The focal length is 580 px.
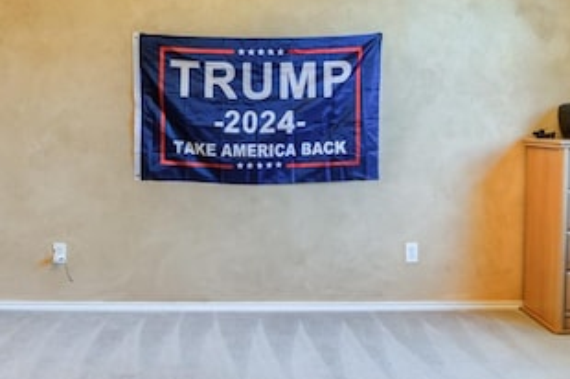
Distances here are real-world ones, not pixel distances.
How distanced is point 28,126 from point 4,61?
16.0 inches

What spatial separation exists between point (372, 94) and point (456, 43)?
0.60m

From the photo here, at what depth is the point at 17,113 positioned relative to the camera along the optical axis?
3289 millimetres

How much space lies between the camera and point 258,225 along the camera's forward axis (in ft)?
11.6

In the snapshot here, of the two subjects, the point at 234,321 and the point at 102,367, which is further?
the point at 234,321

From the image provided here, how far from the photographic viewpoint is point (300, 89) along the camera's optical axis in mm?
3381

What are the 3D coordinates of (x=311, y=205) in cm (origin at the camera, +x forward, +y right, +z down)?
(354, 15, 8)

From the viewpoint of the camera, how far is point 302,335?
126 inches

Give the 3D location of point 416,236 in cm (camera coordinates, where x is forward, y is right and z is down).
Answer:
(364, 77, 26)

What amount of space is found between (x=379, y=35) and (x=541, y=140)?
1070 mm

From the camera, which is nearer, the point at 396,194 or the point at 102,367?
the point at 102,367

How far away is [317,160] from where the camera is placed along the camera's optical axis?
11.4ft

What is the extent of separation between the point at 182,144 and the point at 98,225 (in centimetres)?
71

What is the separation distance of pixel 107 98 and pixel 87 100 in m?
0.12

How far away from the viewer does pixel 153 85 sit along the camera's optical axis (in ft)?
10.8

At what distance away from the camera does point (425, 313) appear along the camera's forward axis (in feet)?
11.8

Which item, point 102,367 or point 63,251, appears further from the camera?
point 63,251

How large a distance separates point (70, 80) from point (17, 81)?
319 mm

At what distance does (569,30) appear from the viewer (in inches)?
141

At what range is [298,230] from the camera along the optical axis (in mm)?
3555

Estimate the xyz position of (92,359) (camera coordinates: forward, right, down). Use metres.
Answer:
(2.79, -0.92, 0.80)
